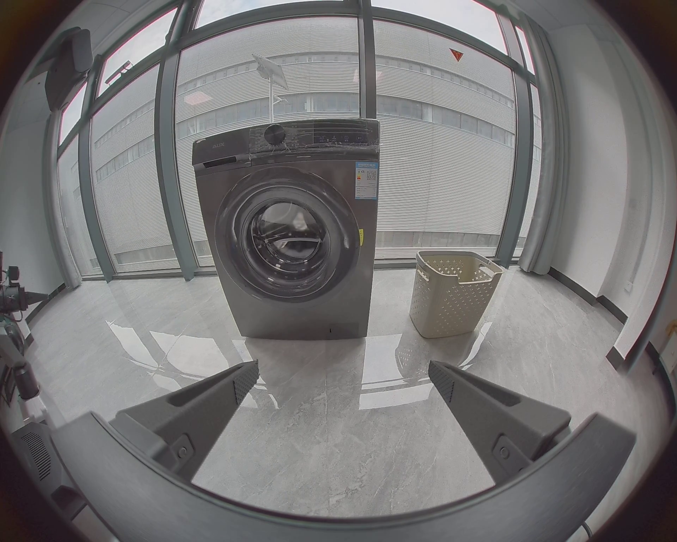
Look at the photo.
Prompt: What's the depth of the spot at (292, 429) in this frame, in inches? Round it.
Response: about 18 inches

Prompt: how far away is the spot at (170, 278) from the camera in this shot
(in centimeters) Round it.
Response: about 131 centimeters

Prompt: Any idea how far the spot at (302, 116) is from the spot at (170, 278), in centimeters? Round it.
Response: about 174 centimeters

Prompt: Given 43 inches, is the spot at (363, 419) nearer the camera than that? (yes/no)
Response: yes

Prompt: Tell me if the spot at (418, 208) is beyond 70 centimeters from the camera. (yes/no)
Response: yes

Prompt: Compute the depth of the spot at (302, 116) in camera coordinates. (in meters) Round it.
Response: about 0.98 meters

